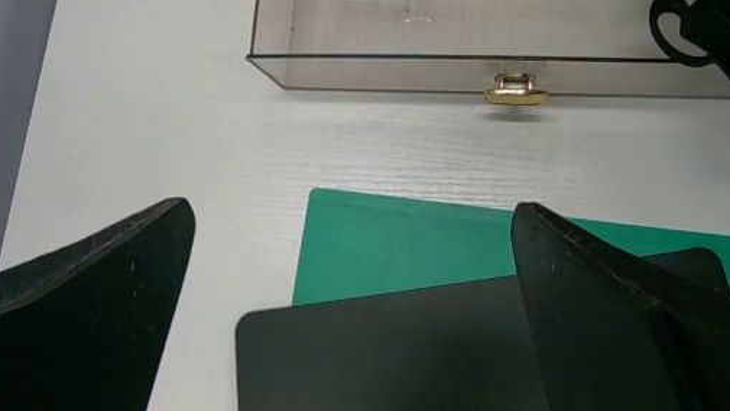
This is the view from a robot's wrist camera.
<question>Tell me which is farther from the gripper's fingertips, the black clipboard at (466, 384) or the drawer at (495, 7).
A) the black clipboard B) the drawer</question>
<answer>B</answer>
<question>Which way must the gold handle at (513, 91) move to be centred horizontally in the photo, right or left?
A) left B) right</question>
<answer>A</answer>
<question>Getting the green folder at (393, 239) to the gold handle at (513, 91) means moving it which way on screen, right or left?
A) left B) right</question>
<answer>B</answer>
<question>Toward the black clipboard at (466, 384) in the image: is the gold handle at (513, 91) moved up or down?
A) up B) down</question>
<answer>B</answer>
<question>On the screen, which way vertically is the green folder at (393, 239) from the black clipboard at (466, 384)? Up or down?
A) up B) down</question>
<answer>A</answer>
